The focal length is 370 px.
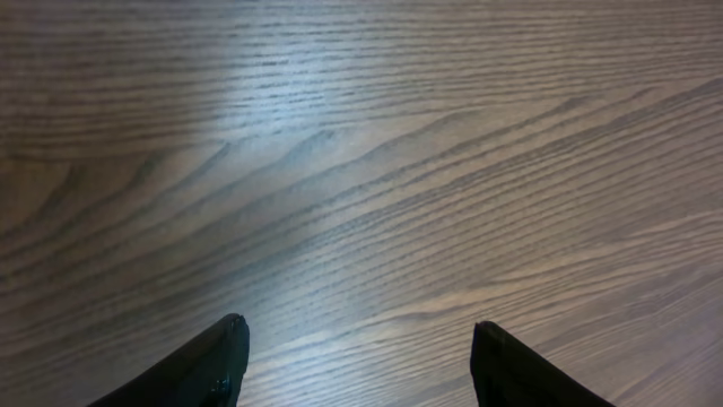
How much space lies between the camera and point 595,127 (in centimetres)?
26.7

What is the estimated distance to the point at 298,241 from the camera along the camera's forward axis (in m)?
0.20

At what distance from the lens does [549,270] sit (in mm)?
283

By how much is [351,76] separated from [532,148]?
13.7 centimetres

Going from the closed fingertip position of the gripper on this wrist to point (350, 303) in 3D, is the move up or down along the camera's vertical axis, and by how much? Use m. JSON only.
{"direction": "down", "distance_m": 0.027}

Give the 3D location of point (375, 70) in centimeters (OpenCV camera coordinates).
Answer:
(0.7, -7.2, 19.8)

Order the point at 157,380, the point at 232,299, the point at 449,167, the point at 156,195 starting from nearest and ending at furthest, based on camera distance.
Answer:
the point at 157,380 → the point at 156,195 → the point at 232,299 → the point at 449,167

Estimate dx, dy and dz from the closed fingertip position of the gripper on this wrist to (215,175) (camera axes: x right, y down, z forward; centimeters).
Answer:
(-7.2, -4.8, 8.5)

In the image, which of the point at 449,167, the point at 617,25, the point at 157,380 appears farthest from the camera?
the point at 617,25

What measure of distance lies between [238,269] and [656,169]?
0.34 meters

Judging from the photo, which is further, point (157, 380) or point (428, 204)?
point (428, 204)

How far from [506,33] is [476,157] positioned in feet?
0.25

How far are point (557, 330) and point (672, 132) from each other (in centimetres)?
18.9

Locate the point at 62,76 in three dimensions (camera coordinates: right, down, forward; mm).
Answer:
(-125, -53, 150)

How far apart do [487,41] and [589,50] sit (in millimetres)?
86

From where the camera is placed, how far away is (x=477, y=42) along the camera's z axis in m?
0.22

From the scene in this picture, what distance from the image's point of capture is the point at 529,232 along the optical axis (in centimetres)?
26.6

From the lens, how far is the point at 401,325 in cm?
24.3

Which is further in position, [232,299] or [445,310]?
[445,310]

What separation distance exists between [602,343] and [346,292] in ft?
0.86

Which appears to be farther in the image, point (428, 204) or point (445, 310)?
point (445, 310)

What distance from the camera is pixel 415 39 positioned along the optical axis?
0.662 feet

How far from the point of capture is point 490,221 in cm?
25.0

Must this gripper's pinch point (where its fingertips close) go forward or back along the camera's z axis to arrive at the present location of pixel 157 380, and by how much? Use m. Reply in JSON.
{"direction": "back", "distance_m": 0.034}

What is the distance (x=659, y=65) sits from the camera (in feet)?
0.91

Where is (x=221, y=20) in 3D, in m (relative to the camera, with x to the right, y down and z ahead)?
(-0.065, -0.084, 0.167)

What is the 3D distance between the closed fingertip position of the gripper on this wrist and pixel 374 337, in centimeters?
15.2
